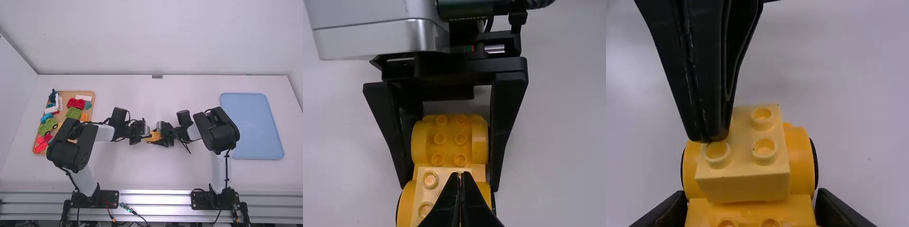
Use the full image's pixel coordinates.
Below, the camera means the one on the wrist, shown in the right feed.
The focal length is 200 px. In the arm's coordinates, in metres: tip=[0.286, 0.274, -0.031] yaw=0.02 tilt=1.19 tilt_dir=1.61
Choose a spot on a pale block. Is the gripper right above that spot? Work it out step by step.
Pale block: at (745, 181)
Where the gripper would land: (752, 201)
Offset right in the image ≈ -0.001 m
Offset up in the image ≈ -0.004 m
Image right, in the arm's axes = (cos(yaw), sin(yaw)) = (cos(0.02), sin(0.02)) = (1.000, 0.020)
Image up, in the arm's axes = (-sin(yaw), cos(yaw)) = (-0.020, 1.000)
Move = offset right × image right + offset up × image up = -0.001 × (1.000, 0.020) + (-0.004) × (-0.020, 1.000) = (-0.001, -0.004) m
New position = tip + move = (0.286, 0.274) + (-0.001, -0.004) = (0.285, 0.270) m
Distance to move = √((-0.001)² + (-0.004)²) = 0.004 m
Lined up (within 0.02 m)? 0.004 < 0.02, so yes
